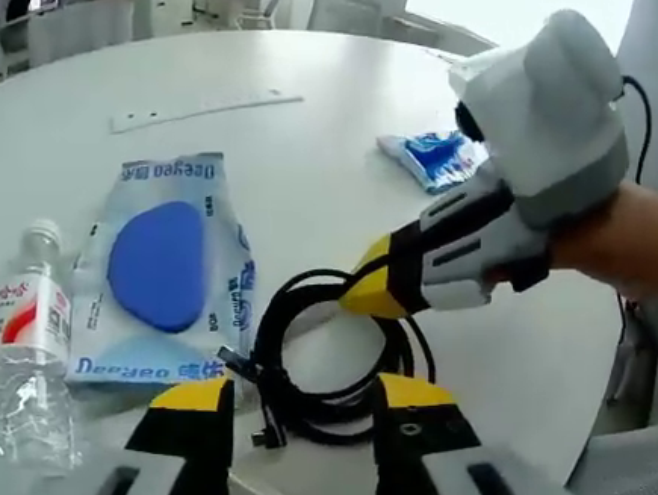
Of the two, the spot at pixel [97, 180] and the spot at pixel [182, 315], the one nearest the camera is the spot at pixel [182, 315].
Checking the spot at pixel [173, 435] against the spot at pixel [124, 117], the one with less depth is the spot at pixel [173, 435].
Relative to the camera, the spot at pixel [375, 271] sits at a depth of 18.3 cm.
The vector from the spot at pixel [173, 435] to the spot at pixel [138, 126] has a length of 39.4 cm.
